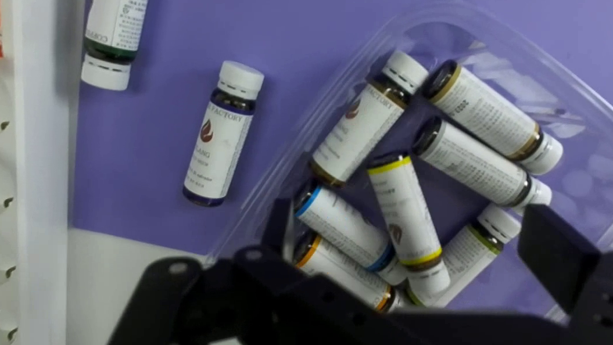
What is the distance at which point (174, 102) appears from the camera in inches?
9.55

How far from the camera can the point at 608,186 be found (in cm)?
24.1

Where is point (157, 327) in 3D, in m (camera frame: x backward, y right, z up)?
(-0.090, -0.031, -0.032)

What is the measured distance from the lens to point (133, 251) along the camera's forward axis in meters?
0.275

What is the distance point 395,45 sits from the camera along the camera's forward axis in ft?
0.736

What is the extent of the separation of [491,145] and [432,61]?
0.181 feet

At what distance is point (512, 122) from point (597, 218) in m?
0.092

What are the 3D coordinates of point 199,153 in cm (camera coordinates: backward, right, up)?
(-22.9, -5.7, 1.0)

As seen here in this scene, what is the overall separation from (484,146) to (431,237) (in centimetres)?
5.5

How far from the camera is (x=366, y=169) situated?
8.79 inches

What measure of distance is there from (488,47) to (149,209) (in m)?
0.216

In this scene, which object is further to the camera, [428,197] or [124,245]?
[124,245]

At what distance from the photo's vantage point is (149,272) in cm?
10.9

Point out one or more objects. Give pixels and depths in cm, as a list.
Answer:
- yellow-banded bottle (405,212): 21.7 cm
- green-banded bottle (115,8): 20.8 cm
- blue-banded bottle (219,136): 22.4 cm
- white power strip (43,189): 24.1 cm

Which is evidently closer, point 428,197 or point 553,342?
point 553,342

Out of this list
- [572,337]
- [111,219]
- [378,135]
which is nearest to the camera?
[572,337]

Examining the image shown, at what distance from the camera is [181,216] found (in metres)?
0.264

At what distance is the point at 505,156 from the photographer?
0.226 metres
